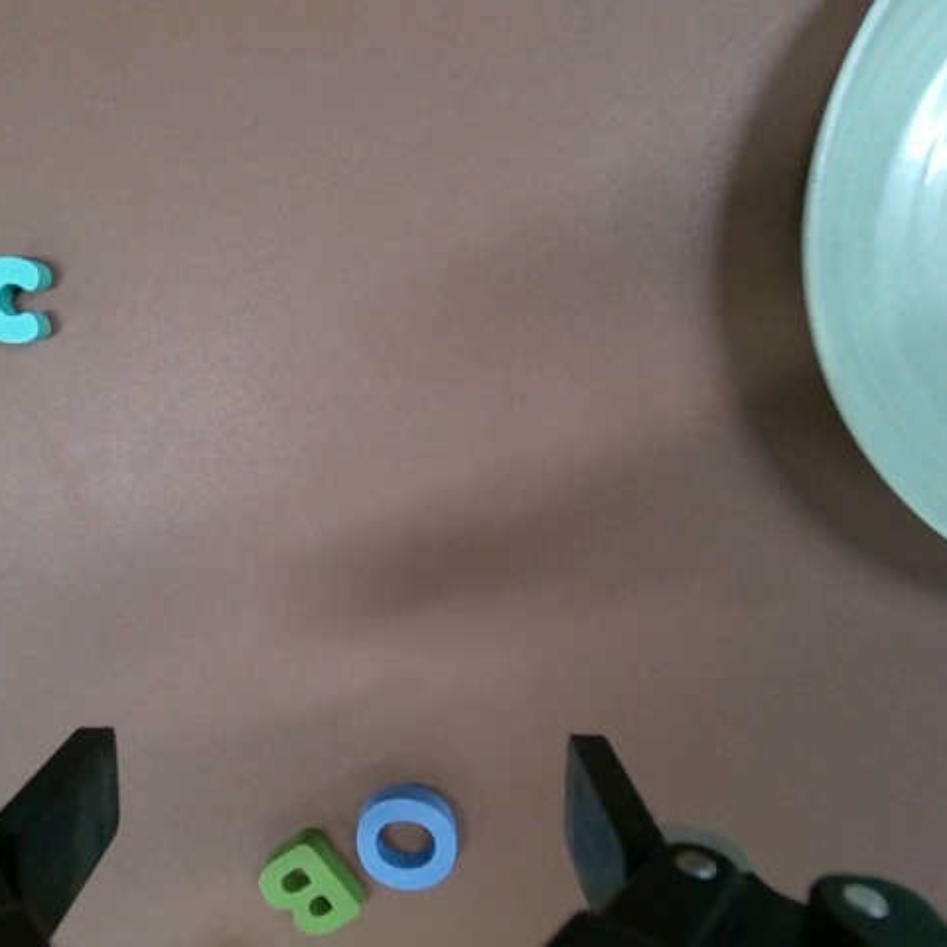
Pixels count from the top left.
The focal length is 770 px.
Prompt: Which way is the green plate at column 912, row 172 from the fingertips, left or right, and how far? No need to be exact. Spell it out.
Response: Right: fifteen centimetres.

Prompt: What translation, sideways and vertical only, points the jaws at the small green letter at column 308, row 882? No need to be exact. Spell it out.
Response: Left: two centimetres and down: eight centimetres.

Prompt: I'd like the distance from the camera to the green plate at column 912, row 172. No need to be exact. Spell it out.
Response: Twenty centimetres.

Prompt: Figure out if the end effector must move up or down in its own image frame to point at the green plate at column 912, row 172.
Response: Up.

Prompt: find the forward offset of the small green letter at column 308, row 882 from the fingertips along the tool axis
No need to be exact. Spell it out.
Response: Eight centimetres.

